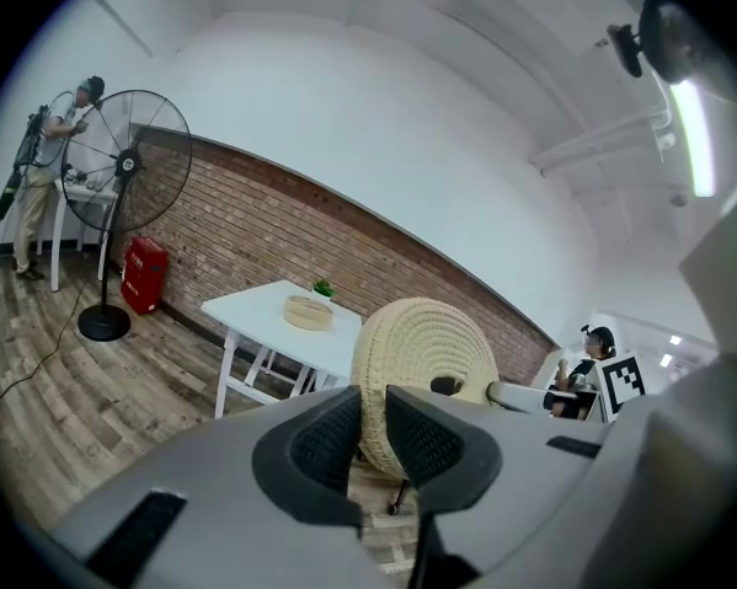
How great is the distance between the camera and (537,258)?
1384mm

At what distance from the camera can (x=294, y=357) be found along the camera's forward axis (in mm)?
518

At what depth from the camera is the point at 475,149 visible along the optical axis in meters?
1.13

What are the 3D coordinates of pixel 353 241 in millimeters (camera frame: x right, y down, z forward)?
(-105, -375, 1283)

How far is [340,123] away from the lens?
0.99m

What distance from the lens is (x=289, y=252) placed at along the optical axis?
1.23 meters

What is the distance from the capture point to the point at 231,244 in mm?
1155

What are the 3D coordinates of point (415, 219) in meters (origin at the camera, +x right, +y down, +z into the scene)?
(0.315, -0.508, 1.182)

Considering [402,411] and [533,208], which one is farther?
[533,208]

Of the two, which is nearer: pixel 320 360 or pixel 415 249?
pixel 320 360

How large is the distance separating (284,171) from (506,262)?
1874 millimetres

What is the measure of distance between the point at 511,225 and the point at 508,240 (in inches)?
5.22

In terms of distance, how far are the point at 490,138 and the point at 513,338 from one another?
1965mm

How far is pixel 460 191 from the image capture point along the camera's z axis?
118.2 cm

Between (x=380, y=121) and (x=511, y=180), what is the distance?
46.57 inches

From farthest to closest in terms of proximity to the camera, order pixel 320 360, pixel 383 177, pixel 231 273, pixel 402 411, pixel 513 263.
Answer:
pixel 513 263, pixel 231 273, pixel 383 177, pixel 320 360, pixel 402 411

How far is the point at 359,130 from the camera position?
1.02 meters

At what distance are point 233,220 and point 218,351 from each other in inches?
39.90

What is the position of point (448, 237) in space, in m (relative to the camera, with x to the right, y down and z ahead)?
(0.572, -0.406, 1.236)

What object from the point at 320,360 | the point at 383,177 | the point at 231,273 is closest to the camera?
the point at 320,360

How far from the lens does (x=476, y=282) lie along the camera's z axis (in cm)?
147.4

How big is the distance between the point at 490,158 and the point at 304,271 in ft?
5.73

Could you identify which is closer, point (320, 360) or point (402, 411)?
point (402, 411)
